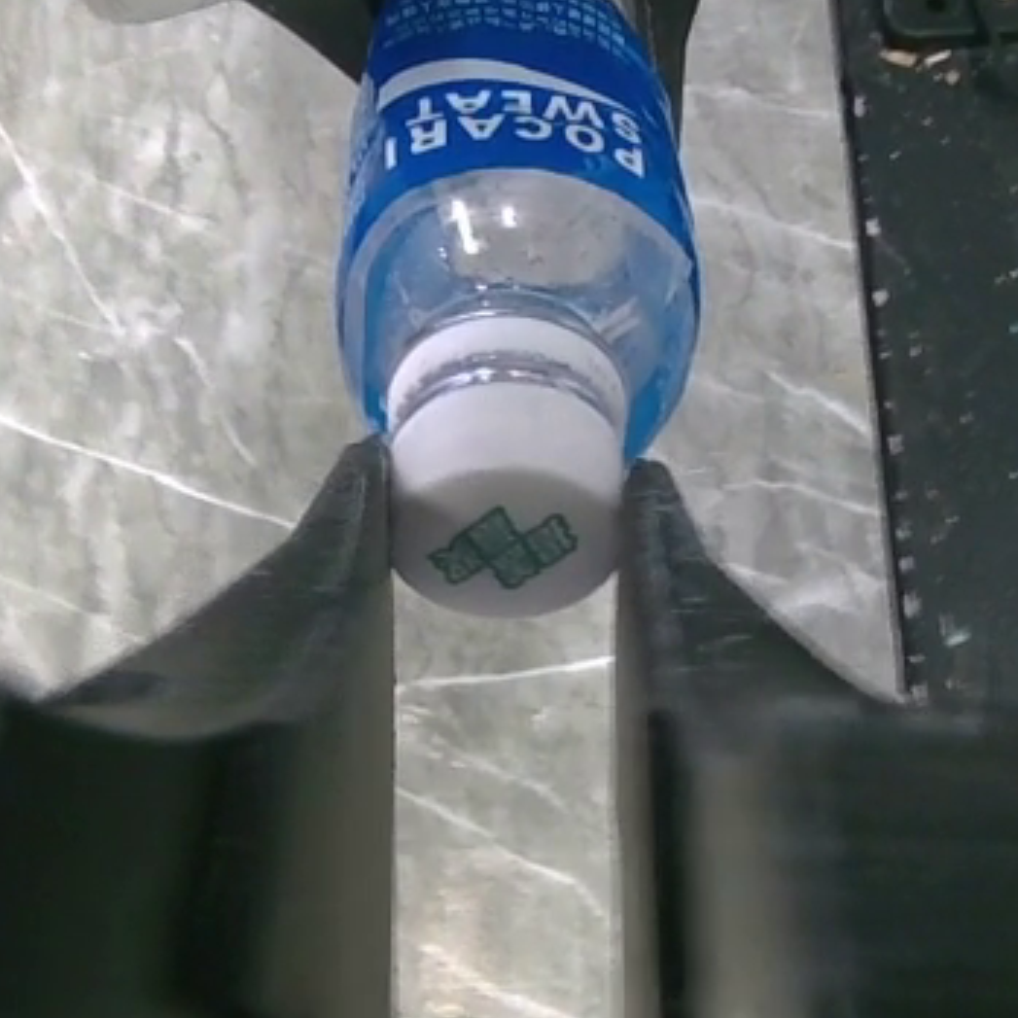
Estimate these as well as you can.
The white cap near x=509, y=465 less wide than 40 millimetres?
Yes

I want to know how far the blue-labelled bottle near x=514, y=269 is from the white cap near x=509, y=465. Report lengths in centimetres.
Approximately 2.7 centimetres

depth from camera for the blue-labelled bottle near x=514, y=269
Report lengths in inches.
Approximately 5.6 inches

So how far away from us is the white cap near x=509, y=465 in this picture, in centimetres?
Approximately 12.8 centimetres

